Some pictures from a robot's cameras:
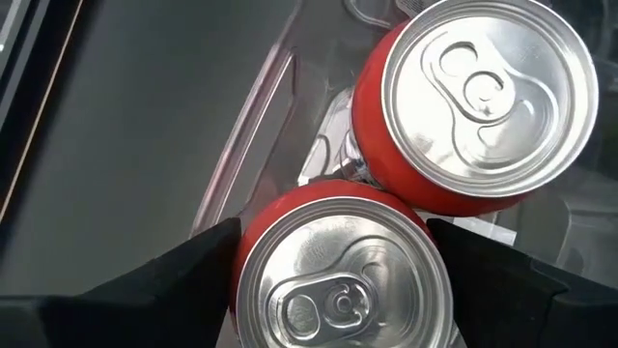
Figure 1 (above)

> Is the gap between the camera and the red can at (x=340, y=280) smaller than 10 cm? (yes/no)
yes
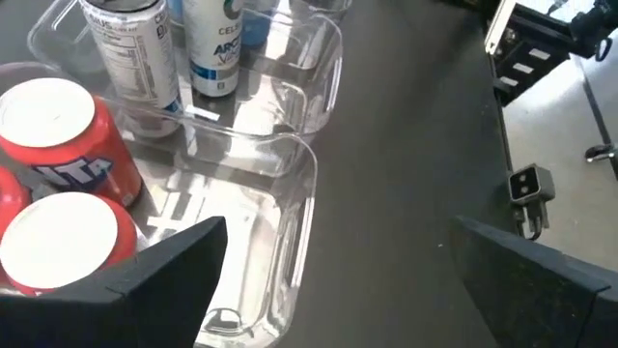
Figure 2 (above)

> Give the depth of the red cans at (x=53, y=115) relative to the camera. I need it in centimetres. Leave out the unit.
19.7
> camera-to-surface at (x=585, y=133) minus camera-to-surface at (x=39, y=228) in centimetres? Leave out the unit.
199.1
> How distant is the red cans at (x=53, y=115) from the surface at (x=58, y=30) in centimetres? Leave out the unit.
12.2
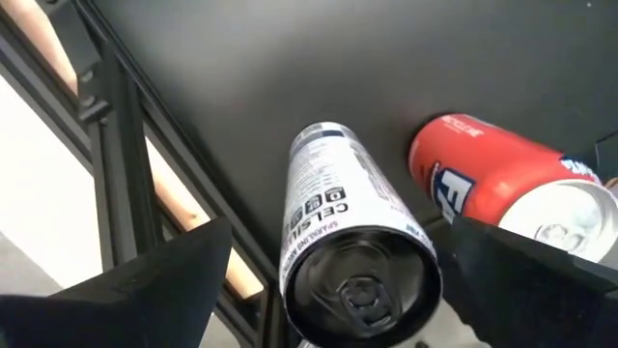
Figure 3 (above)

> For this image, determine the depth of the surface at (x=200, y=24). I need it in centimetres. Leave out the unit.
21.1
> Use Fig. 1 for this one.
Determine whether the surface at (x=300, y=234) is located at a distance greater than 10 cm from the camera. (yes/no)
no
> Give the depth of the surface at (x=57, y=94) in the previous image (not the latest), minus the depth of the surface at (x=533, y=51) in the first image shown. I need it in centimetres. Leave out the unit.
12.8
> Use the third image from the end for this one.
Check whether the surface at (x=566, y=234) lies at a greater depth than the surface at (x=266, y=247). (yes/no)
yes
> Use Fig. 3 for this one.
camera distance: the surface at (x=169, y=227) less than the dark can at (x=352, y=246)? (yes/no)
no
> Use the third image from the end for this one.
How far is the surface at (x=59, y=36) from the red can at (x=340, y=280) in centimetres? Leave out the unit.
26.1
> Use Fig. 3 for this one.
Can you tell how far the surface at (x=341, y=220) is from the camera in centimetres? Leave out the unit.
9.3
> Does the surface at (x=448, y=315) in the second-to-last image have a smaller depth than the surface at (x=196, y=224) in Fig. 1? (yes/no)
no
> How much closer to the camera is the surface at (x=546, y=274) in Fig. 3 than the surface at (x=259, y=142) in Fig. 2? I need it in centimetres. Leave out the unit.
21.9
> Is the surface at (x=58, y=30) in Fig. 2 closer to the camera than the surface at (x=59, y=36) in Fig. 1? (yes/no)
no
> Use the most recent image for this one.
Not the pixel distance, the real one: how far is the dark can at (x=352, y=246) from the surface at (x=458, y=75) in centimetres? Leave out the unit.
18.8
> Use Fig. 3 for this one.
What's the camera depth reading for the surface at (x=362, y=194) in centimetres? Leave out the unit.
10.6
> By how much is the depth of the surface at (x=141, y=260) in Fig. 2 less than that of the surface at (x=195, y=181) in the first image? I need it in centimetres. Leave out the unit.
13.5
